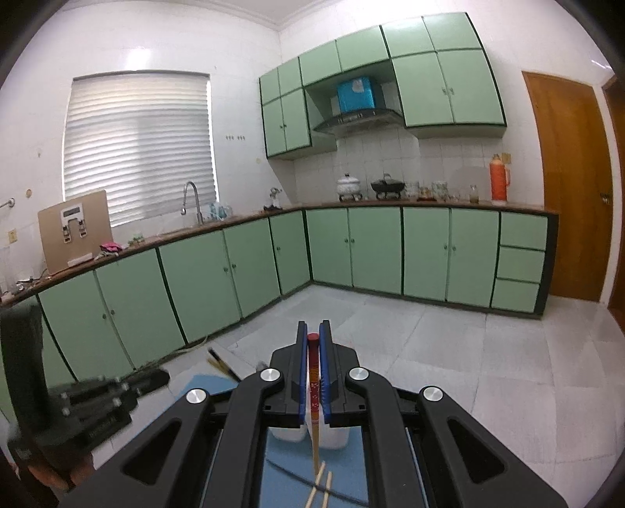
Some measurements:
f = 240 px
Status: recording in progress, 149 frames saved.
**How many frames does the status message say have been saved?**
149 frames

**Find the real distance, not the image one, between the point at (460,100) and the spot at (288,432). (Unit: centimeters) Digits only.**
197

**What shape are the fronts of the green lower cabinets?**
The cabinet fronts are rectangular.

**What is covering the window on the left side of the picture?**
It is a set of white horizontal blinds.

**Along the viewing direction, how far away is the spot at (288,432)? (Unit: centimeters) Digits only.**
33

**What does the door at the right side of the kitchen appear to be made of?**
The door appears to be made of wood.

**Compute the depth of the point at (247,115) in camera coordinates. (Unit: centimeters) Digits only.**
216

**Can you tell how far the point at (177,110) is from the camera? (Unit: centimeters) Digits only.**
158

